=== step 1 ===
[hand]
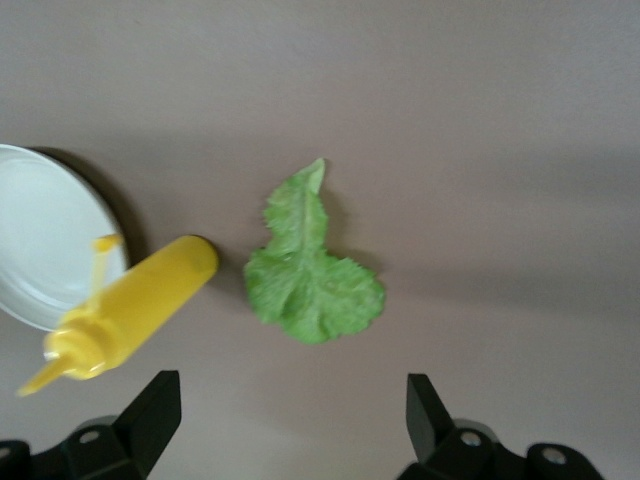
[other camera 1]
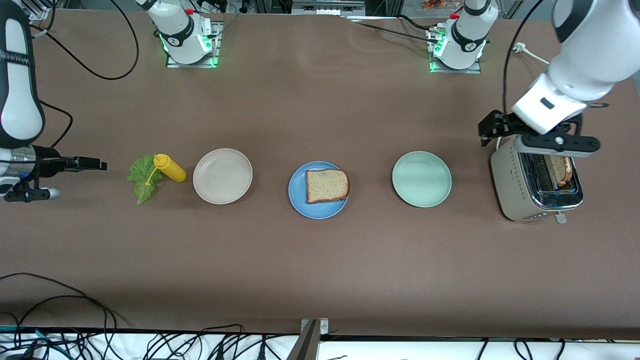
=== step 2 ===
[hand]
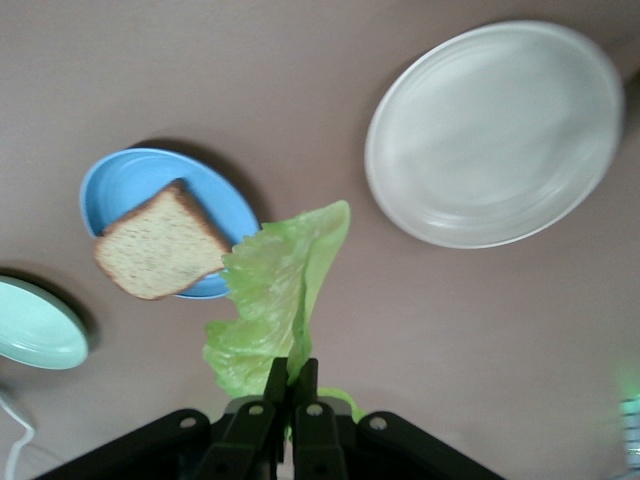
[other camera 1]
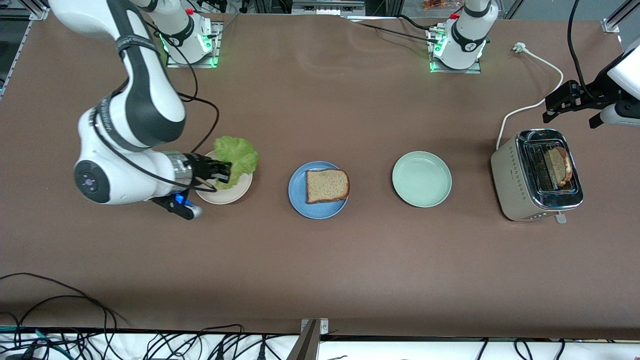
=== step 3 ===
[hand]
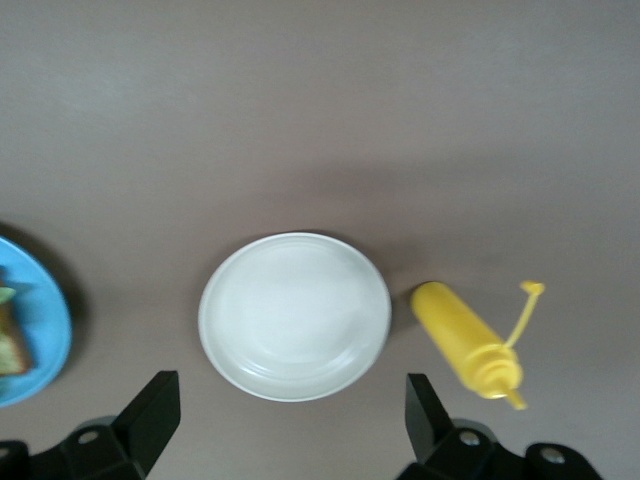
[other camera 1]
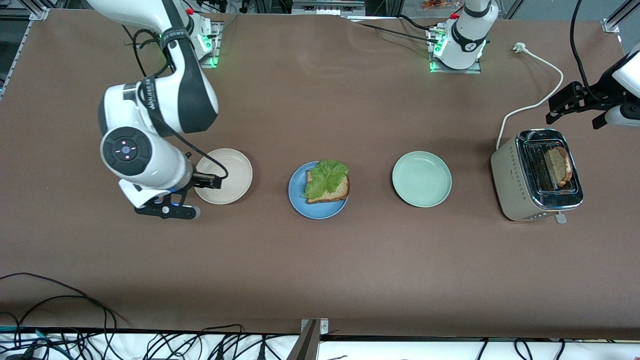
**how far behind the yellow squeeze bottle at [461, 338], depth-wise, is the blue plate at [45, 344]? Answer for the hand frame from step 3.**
6.4 cm

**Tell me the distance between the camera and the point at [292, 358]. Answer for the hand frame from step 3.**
44.1 cm

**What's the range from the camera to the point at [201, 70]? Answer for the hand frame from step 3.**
35.0 cm

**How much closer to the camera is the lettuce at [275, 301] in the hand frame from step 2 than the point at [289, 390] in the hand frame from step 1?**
25.1 cm

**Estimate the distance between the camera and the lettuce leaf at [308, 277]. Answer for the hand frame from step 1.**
33.5 cm

